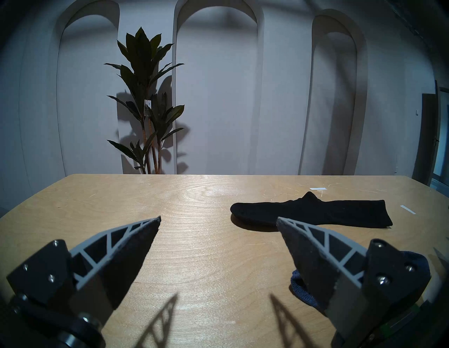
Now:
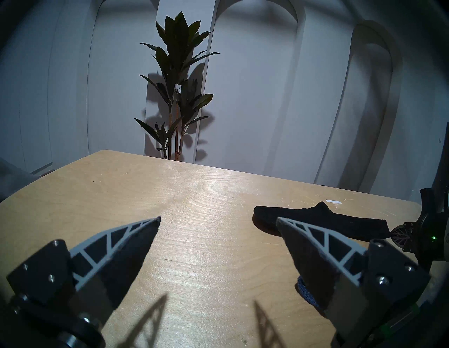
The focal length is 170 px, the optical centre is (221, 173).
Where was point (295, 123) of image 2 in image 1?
[269, 122]
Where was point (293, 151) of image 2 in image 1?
[272, 149]
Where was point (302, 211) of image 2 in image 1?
[288, 203]
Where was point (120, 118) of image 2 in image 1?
[94, 143]
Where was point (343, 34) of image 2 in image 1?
[303, 28]
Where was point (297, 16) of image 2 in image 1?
[256, 17]
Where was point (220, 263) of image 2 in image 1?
[198, 276]
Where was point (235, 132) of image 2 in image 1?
[212, 139]
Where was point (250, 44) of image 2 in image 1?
[214, 52]
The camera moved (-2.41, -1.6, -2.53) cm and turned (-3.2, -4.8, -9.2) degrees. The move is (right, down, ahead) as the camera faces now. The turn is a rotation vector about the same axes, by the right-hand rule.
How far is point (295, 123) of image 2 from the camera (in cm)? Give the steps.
Same point in image 1: (269, 122)
Lens distortion: small
Without the rotation = (269, 122) rotated by (3.2, 4.8, 9.2) degrees = (295, 120)
Disparity in y = 120 - 123 = -3 px, too small to triangulate
Depth by eye ~ 156.8 cm
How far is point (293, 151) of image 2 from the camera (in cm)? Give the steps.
Same point in image 1: (272, 149)
Lens distortion: small
Without the rotation = (272, 149) rotated by (3.2, 4.8, 9.2) degrees = (293, 148)
Disparity in y = 148 - 151 = -3 px, too small to triangulate
Depth by eye ~ 166.6 cm
